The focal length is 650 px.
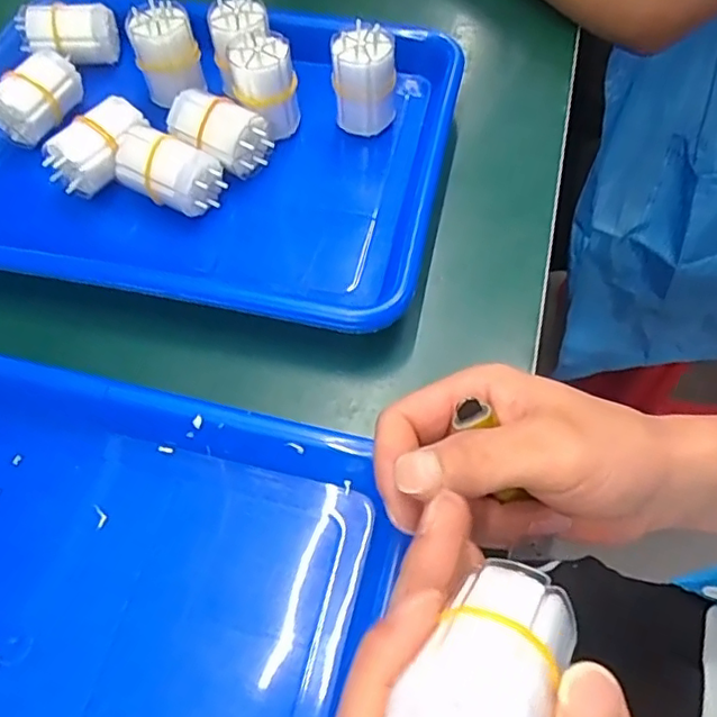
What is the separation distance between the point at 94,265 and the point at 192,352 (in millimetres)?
72

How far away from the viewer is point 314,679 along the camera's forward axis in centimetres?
28.3

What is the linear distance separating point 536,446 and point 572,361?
1.979 feet

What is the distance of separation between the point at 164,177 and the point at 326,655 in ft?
0.908

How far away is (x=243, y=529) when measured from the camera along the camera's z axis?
31.7 cm

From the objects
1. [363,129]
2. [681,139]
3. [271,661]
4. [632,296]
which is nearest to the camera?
[271,661]

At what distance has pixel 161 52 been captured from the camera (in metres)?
0.422

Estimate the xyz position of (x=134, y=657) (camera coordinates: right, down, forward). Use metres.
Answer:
(-0.100, 0.134, 0.290)

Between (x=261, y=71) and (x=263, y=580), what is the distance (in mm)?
292

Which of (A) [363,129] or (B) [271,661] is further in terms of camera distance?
(A) [363,129]

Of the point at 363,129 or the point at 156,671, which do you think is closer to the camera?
the point at 156,671

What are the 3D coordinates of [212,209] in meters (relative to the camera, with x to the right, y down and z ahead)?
(-0.091, -0.093, 0.405)

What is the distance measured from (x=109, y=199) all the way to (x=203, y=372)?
5.59 inches

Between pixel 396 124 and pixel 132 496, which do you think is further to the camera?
pixel 396 124

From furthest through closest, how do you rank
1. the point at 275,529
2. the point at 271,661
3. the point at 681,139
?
the point at 681,139 → the point at 275,529 → the point at 271,661

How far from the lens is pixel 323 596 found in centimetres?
30.1

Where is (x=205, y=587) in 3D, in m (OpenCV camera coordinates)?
(-0.071, 0.106, 0.303)

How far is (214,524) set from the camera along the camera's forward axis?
318mm

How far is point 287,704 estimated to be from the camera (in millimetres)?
277

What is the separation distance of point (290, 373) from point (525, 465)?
17.1 centimetres

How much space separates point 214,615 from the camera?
0.296 meters

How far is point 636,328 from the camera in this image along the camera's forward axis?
81.0 cm

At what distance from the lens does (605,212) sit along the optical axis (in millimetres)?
681
